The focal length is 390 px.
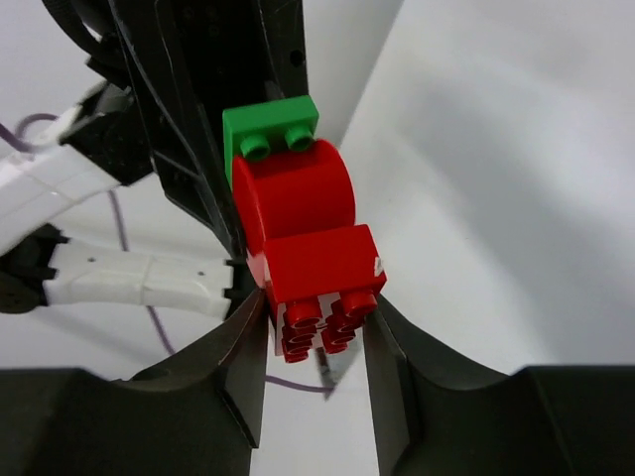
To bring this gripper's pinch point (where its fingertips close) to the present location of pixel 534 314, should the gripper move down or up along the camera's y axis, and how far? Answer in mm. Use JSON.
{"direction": "down", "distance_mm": 31}

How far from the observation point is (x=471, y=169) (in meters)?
0.369

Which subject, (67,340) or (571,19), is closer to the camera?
(571,19)

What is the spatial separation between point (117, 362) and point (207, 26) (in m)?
1.133

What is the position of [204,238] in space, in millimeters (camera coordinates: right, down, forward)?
(-264, -10, 860)

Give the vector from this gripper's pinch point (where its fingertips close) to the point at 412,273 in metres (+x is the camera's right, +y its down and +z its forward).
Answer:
(0.098, 0.011, 0.276)

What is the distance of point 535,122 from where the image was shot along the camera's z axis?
1.021ft

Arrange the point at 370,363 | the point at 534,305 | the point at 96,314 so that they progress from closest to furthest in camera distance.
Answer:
the point at 370,363, the point at 534,305, the point at 96,314

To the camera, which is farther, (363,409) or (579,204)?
(363,409)

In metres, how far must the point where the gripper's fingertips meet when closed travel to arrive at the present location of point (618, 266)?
0.202

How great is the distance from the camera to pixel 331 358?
1.747 ft

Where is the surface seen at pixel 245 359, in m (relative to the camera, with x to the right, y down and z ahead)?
(-0.019, 0.028, 0.093)

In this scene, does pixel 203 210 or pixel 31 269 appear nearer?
pixel 203 210

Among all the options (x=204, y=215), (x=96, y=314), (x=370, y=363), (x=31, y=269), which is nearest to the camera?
(x=370, y=363)

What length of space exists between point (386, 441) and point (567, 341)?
0.220 metres

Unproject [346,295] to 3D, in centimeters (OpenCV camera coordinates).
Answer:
(0.6, 1.4, 10.8)

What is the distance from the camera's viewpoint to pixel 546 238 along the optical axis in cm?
28.4

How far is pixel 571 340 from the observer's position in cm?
25.3

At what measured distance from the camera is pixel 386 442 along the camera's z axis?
0.306ft

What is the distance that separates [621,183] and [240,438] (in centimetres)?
27.1

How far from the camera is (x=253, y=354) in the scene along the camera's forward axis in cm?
10.4

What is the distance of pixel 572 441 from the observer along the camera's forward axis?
31 mm

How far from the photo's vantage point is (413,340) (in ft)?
0.310

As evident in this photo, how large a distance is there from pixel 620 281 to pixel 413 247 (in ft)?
0.704

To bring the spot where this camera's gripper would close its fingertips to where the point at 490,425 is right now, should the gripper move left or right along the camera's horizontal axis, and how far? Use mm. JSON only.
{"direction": "right", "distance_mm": 22}

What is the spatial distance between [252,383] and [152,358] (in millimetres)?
1134

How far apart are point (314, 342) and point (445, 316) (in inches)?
10.06
